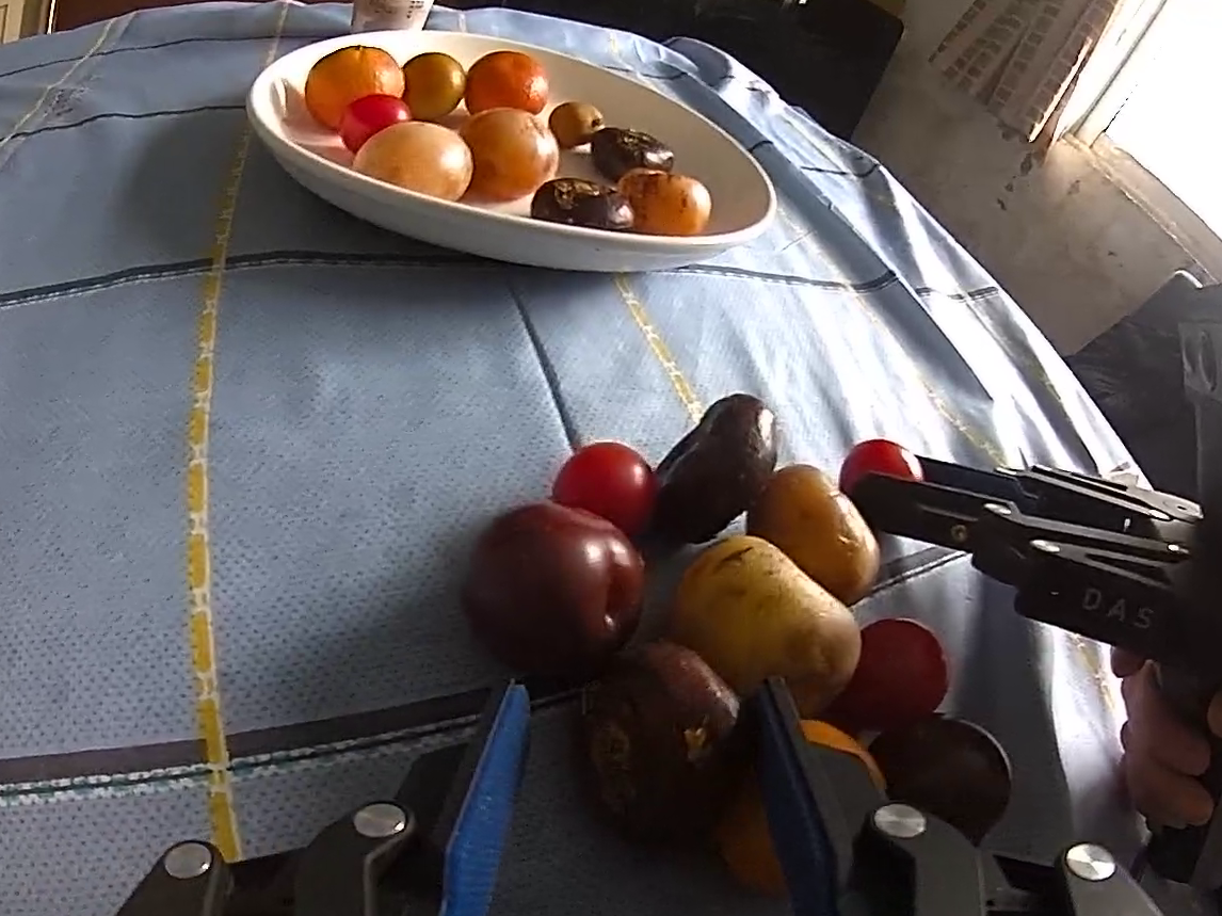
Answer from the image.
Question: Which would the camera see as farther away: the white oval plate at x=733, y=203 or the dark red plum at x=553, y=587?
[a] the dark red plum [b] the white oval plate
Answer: b

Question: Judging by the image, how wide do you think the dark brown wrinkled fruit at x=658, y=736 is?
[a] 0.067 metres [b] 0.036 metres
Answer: b

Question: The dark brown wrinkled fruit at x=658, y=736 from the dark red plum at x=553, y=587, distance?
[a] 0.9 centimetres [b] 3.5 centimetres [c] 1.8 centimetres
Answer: b

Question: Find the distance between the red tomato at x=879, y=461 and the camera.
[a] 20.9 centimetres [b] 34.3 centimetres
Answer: a

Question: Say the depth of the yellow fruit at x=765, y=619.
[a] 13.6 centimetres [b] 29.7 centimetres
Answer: a

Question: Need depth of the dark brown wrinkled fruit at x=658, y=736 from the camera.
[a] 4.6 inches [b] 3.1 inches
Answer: a

